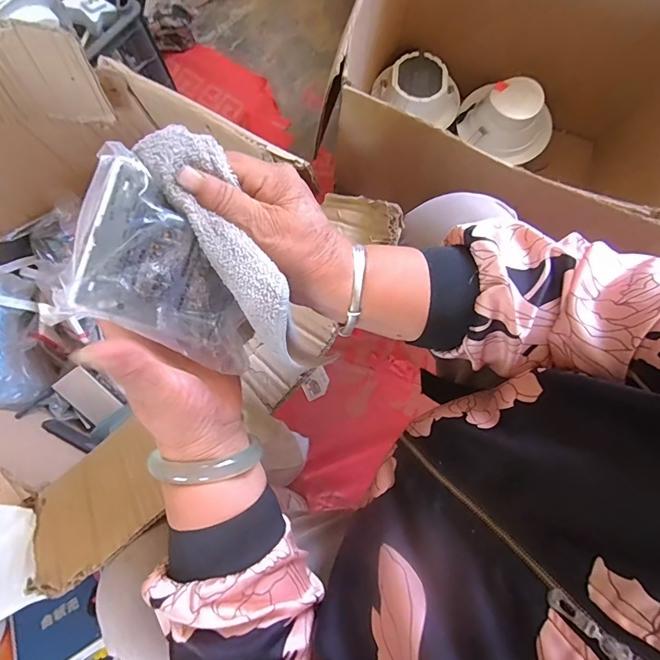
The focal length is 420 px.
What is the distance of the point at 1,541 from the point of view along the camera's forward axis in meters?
0.377

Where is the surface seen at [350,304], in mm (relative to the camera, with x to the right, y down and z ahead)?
(13, -16, 270)

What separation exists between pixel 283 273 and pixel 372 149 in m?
0.386

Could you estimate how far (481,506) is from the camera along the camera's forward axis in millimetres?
254

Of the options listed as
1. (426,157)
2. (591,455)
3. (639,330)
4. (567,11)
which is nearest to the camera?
(591,455)

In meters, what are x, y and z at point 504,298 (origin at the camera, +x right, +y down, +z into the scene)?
(0.113, -0.020, 0.270)

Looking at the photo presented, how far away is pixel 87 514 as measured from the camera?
37.1cm

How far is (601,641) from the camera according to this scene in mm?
158

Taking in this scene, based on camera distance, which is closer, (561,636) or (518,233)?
(561,636)

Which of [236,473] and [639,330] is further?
[236,473]

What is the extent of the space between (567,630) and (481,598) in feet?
0.159

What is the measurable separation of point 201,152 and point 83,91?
407mm

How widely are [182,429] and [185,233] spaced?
114 millimetres

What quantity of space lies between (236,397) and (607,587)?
226 millimetres

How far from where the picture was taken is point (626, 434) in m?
0.195

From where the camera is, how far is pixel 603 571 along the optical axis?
17.6 centimetres

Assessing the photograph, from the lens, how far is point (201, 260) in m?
0.241

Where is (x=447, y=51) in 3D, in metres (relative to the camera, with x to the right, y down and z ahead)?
(0.273, -0.645, 0.976)

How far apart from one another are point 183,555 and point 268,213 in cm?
22.2

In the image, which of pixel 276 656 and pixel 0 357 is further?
pixel 0 357

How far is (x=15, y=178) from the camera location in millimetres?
605

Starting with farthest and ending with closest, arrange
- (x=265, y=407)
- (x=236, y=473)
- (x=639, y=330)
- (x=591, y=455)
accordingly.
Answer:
(x=265, y=407) > (x=236, y=473) > (x=639, y=330) > (x=591, y=455)

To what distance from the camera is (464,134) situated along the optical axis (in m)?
0.890
